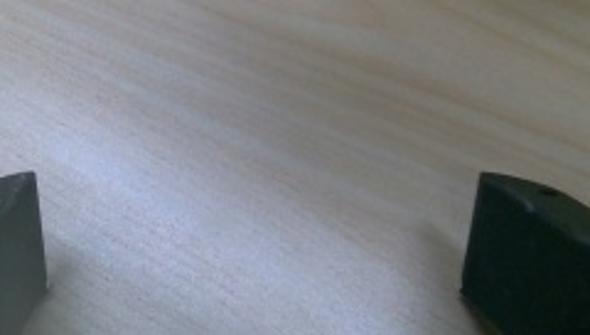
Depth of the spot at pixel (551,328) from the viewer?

Its depth is about 8 cm.

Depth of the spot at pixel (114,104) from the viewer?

Its depth is about 12 cm.

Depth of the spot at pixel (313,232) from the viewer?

Its depth is about 11 cm.

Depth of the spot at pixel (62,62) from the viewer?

Its depth is about 12 cm.

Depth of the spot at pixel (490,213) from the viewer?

Its depth is about 9 cm.

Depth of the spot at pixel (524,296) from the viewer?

Its depth is about 8 cm.

